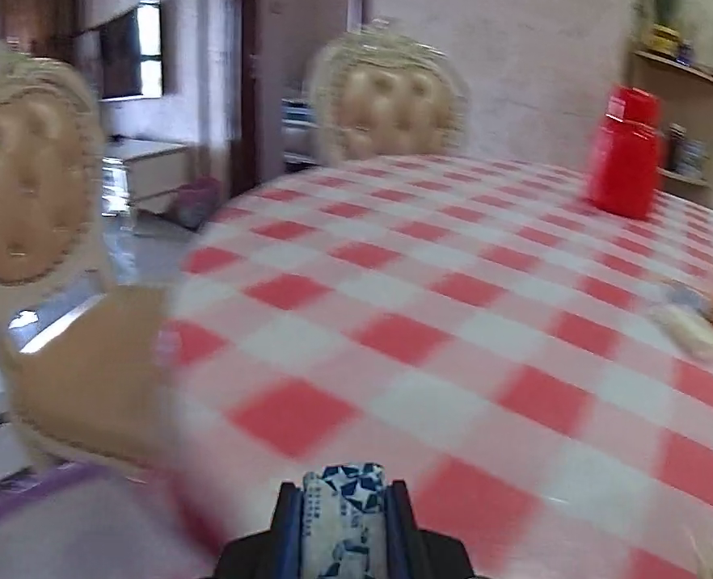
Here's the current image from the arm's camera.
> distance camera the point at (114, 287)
107 centimeters
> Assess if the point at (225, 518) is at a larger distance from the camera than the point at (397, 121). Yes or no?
no
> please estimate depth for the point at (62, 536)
22 centimeters
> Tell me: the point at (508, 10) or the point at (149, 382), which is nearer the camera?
the point at (149, 382)
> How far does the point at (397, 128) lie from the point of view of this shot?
143 centimeters
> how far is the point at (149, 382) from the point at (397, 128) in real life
102 centimeters
